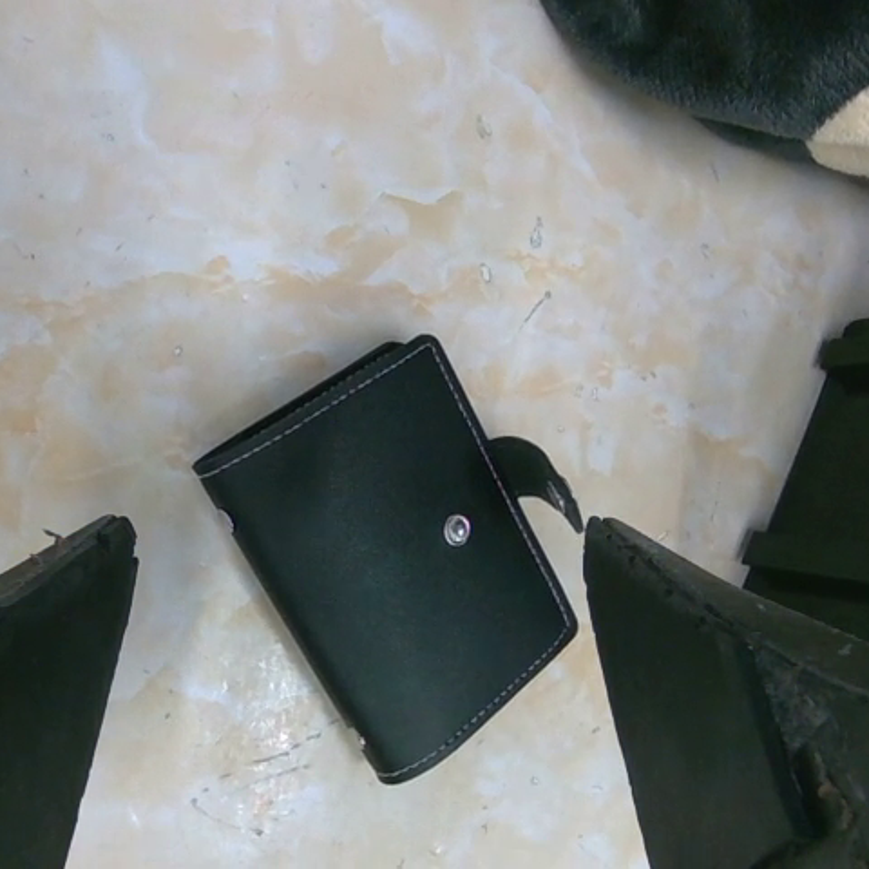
From the viewpoint of this photo, the card holder seen at 368,489 is 20.8cm away.
The span of the card holder seen at 368,489 from edge to edge is 8.7cm.
